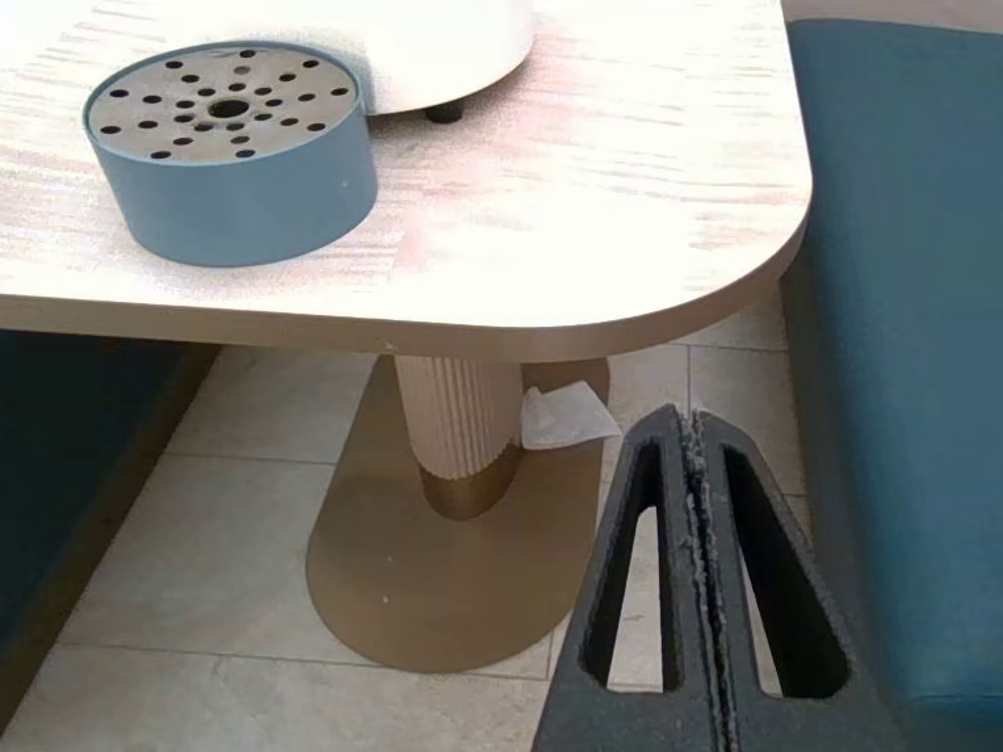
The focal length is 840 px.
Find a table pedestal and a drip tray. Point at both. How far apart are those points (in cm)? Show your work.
Table pedestal: pixel (461, 433), depth: about 108.3 cm
Drip tray: pixel (229, 158), depth: about 34.6 cm
Difference in the image plane: about 8.4 cm
Depth difference = 108.3 - 34.6 = 73.7 cm
Total distance = sqrt(difference in the image plane^2 + depth difference^2) = sqrt(8.4^2 + 73.7^2) = 74.2 cm
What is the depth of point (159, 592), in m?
1.10
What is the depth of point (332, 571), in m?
1.14
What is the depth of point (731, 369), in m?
1.43
